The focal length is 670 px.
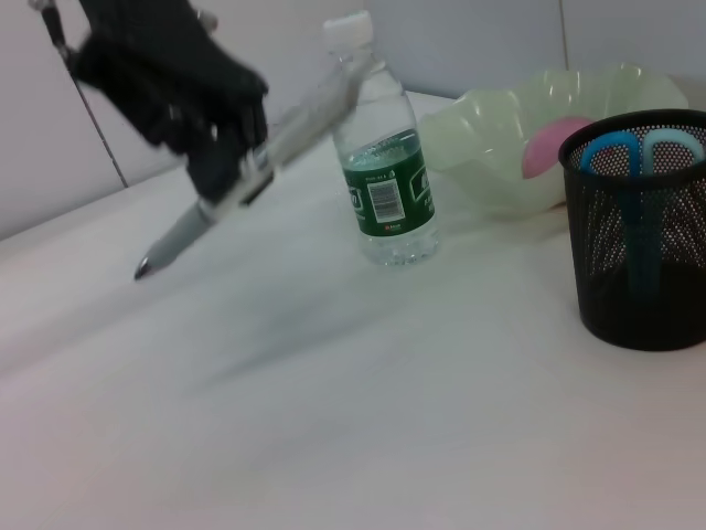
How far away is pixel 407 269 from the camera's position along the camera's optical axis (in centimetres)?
49.8

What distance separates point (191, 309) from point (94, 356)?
7.8 centimetres

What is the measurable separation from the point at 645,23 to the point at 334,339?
1.232ft

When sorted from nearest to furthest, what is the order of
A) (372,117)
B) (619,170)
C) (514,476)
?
(514,476) < (619,170) < (372,117)

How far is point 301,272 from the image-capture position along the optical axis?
53.8cm

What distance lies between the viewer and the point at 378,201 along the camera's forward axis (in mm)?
474

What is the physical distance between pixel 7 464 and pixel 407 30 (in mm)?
694

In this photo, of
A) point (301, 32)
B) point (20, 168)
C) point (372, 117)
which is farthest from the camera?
point (301, 32)

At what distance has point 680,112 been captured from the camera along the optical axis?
0.358 metres

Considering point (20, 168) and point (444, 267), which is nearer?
point (444, 267)

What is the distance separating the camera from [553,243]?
479 millimetres

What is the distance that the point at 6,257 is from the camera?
29.35 inches

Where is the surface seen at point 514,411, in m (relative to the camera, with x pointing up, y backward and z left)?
(-0.074, -0.345, -0.079)

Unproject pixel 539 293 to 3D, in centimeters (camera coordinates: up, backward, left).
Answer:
(-1.7, -43.0, -11.5)

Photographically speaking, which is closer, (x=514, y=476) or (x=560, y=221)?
(x=514, y=476)

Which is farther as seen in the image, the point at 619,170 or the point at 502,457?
the point at 619,170

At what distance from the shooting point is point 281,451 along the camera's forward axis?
36.4 cm

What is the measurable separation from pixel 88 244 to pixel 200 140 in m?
0.412

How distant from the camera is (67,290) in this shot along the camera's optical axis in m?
0.625

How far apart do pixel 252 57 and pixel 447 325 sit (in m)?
0.599

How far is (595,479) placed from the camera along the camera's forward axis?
298 millimetres

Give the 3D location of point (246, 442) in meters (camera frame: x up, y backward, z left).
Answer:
(-0.099, -0.377, 0.064)

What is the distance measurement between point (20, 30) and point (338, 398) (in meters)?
0.607
